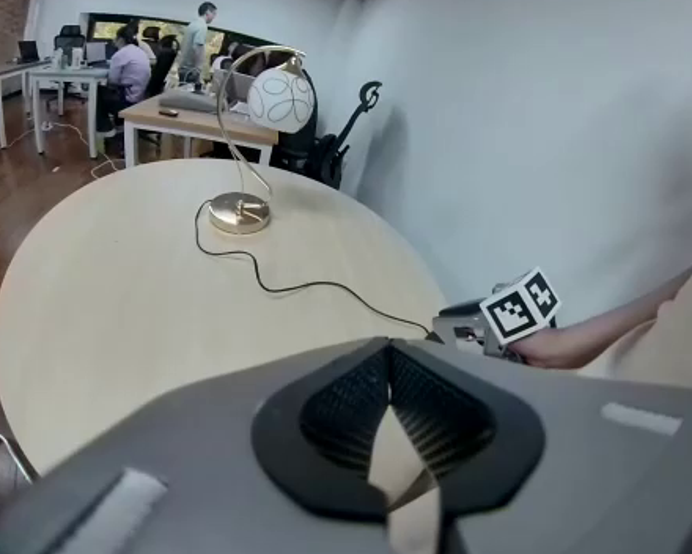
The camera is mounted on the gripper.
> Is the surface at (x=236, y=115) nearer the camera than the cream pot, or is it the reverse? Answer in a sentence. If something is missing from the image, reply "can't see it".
can't see it
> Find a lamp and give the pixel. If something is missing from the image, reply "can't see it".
(x=277, y=96)
